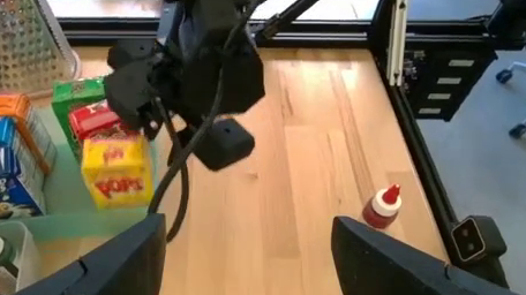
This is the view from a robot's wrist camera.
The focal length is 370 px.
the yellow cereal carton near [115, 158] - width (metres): 0.08
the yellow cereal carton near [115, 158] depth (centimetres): 41
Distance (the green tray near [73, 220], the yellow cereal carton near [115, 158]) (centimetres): 11
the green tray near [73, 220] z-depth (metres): 0.45
